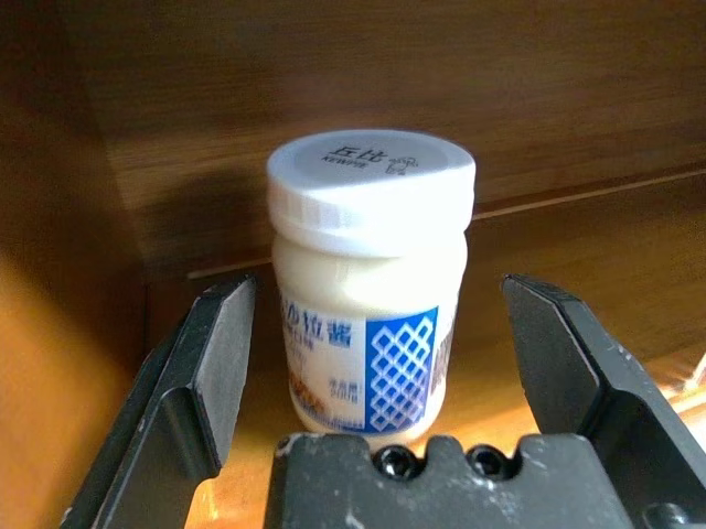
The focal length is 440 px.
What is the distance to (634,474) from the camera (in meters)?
0.067

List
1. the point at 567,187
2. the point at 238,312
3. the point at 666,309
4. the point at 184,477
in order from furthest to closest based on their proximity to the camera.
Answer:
the point at 567,187 > the point at 666,309 > the point at 238,312 > the point at 184,477

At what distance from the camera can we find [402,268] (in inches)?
4.28

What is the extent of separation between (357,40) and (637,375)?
0.692 feet

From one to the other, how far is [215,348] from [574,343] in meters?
0.066

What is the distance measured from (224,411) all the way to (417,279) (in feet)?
0.184

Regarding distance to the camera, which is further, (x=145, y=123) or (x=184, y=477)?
(x=145, y=123)

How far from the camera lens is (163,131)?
0.702ft

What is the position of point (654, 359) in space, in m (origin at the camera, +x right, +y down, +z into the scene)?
(0.125, 0.040, 0.176)

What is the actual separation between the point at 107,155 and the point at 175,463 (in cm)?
18.3

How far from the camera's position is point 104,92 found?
19.5cm

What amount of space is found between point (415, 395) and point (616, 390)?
71mm

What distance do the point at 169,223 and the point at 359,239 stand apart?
167mm

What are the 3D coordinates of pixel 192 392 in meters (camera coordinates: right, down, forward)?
(-0.026, 0.021, 0.068)

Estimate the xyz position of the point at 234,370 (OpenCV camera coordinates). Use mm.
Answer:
(-25, 23, 90)

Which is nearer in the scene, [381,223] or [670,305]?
[381,223]

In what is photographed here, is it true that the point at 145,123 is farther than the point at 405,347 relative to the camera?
Yes

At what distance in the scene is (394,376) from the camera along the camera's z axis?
12.6 centimetres

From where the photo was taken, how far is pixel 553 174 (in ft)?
1.064

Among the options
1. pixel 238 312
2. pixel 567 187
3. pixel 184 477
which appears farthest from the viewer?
pixel 567 187

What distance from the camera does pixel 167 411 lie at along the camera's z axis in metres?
0.067

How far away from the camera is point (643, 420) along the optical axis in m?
0.067

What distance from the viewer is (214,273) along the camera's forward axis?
0.783 feet
